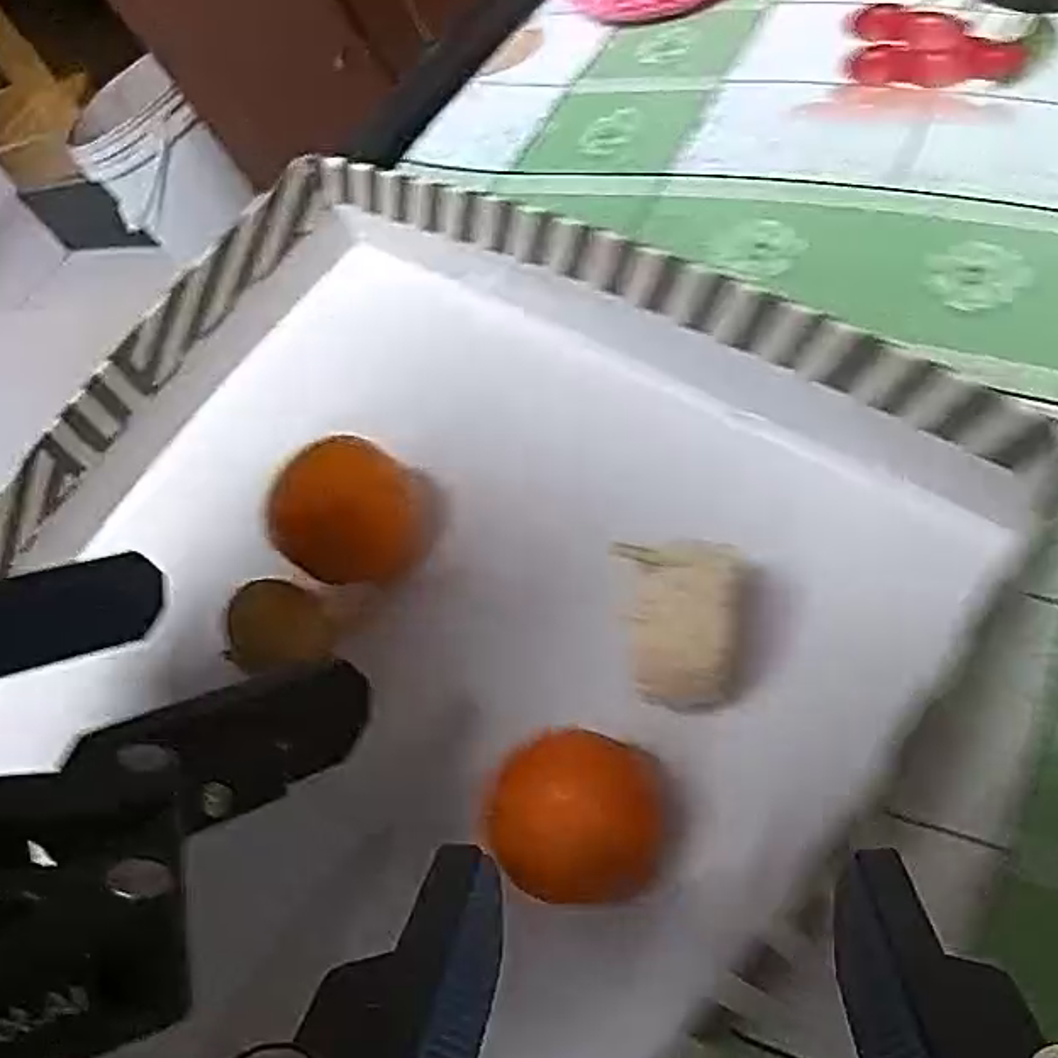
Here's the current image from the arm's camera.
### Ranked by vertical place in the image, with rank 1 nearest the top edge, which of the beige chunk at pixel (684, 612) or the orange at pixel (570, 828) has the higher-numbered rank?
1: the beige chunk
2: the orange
2

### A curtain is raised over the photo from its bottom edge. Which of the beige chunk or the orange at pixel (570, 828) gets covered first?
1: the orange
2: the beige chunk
1

